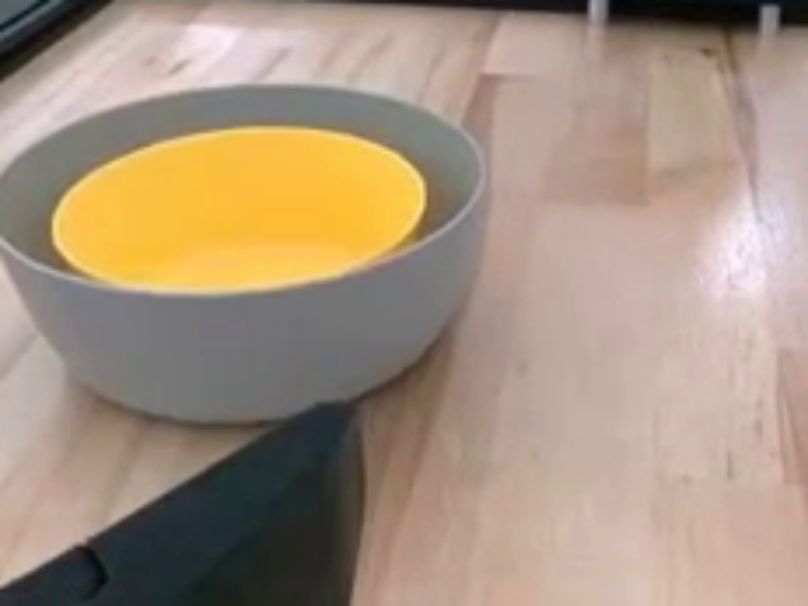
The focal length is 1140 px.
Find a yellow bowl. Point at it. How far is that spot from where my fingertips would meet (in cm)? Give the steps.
Where the fingertips would meet: pixel (656, 463), depth ≈ 11.0 cm
Yellow bowl: pixel (243, 208), depth ≈ 42.2 cm
Forward = object depth − fingertip depth = 42.2 − 11.0 = 31.2 cm
Right of the fingertips ≈ -12.5 cm
Down from the fingertips ≈ -4.0 cm
Total distance = √(forward² + right² + down²) = √(31.2² + (-12.5)² + (-4.0)²) = 33.8 cm
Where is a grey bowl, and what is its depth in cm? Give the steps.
Position in the image: (204, 359)
Edge pixels: (10, 275), (480, 232)
Size in the image = √((480 − 10)² + (275 − 232)²) = 472 px
Actual size ≈ 13.7 cm
Distance from the camera = focal length × actual size / size in the image = 1140 × 13.7 / 472 = 33.1 cm
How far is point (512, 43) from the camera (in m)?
0.67
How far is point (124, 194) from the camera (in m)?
0.39
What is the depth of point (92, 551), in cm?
7.5
